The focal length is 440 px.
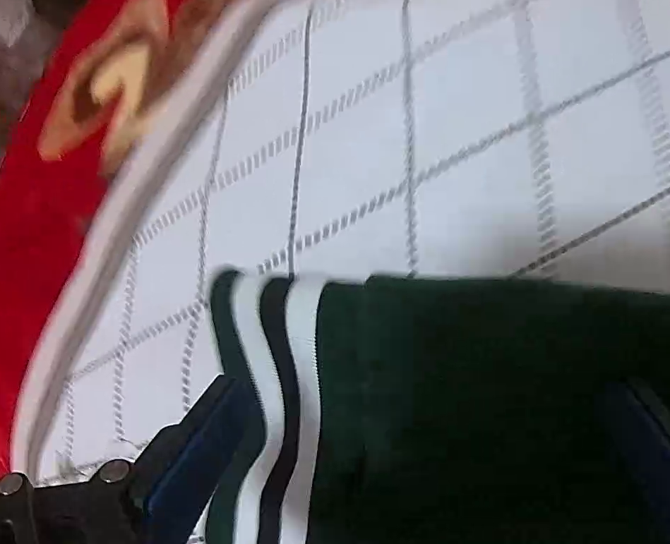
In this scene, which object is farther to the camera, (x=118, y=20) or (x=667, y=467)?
(x=118, y=20)

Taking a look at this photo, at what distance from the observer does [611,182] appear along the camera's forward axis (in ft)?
0.493

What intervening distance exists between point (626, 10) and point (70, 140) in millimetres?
410

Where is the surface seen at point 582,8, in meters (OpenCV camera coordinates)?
(0.121, -0.138, 0.167)

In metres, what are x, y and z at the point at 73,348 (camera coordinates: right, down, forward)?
(-0.208, 0.060, 0.294)

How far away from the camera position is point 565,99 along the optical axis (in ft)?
0.539

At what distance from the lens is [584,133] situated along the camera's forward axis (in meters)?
0.158

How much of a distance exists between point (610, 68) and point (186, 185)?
249 mm

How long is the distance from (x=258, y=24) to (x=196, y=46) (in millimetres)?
53

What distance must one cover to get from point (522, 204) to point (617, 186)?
0.138 feet

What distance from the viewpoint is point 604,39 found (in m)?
0.160

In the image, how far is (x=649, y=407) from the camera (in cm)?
7.6

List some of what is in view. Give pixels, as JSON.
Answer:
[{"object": "white diamond-quilted blanket", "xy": [493, 111]}, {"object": "green jacket", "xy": [564, 444]}]

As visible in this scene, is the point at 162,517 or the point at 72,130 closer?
the point at 162,517

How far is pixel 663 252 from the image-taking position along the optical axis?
13.6 cm

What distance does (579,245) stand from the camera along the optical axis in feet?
0.500

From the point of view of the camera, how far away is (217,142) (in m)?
0.258

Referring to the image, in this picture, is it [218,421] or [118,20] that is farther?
[118,20]
